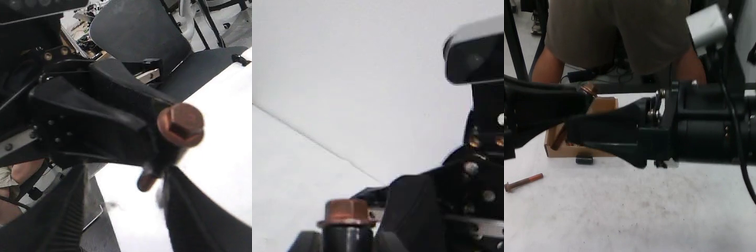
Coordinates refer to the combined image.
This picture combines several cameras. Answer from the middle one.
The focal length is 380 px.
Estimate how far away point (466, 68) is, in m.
0.18
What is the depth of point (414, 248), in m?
0.16
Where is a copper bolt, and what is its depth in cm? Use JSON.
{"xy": [347, 212], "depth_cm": 11.5}
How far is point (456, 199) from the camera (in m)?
0.19
